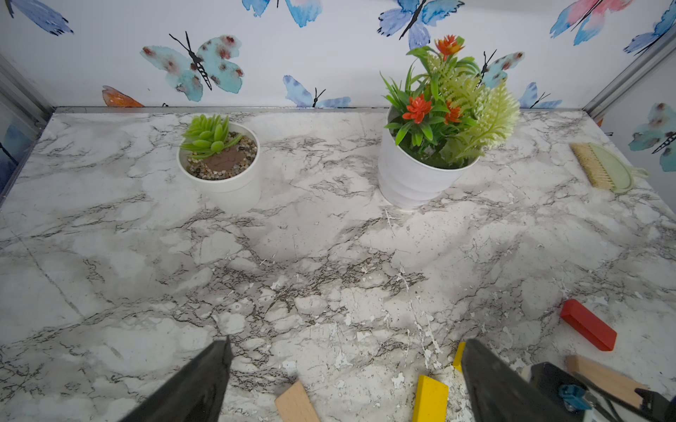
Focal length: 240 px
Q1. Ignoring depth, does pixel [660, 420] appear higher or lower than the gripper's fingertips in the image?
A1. lower

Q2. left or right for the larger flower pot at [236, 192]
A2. left

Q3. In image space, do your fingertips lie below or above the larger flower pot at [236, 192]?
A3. below

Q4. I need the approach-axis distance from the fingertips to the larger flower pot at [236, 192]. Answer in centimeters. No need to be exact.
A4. 22

